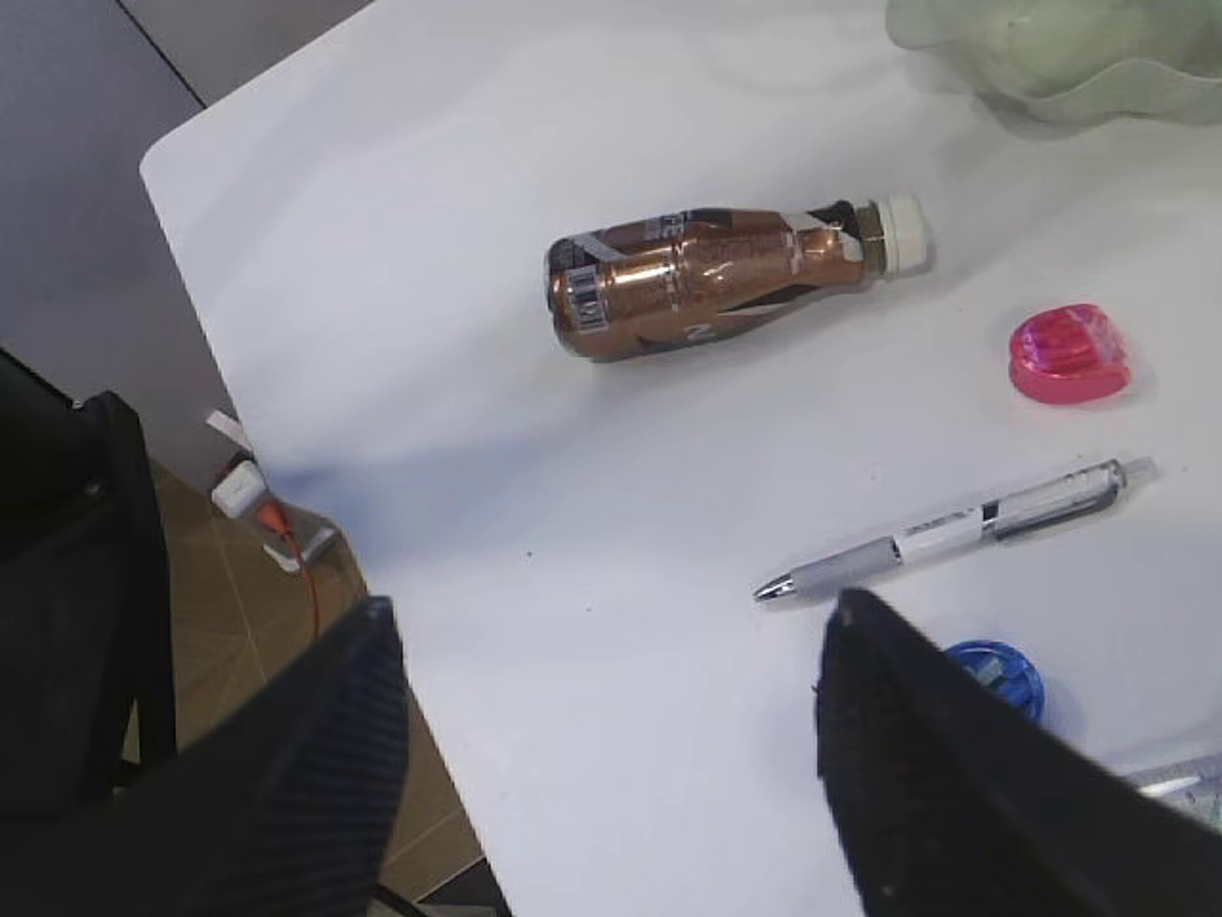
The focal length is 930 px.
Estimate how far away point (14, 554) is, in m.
0.482
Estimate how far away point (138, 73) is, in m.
1.220
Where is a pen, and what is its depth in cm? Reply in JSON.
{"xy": [1093, 488], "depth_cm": 33.7}
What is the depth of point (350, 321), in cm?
54.5
